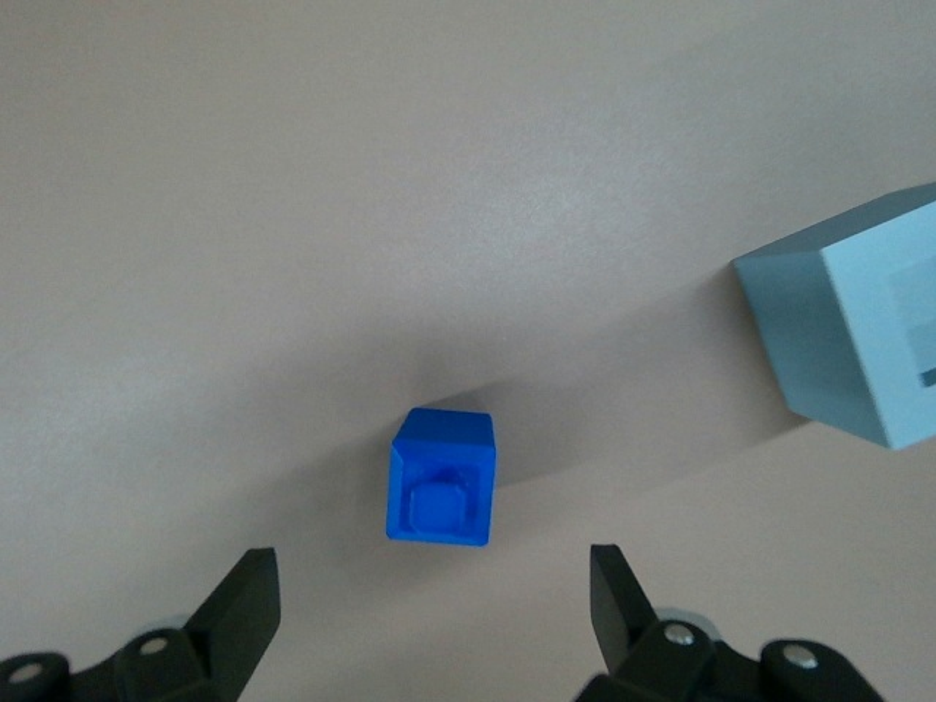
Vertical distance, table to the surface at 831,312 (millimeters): 71
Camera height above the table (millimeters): 308
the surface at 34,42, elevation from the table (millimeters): 0
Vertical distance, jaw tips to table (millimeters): 160
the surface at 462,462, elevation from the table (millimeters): 69
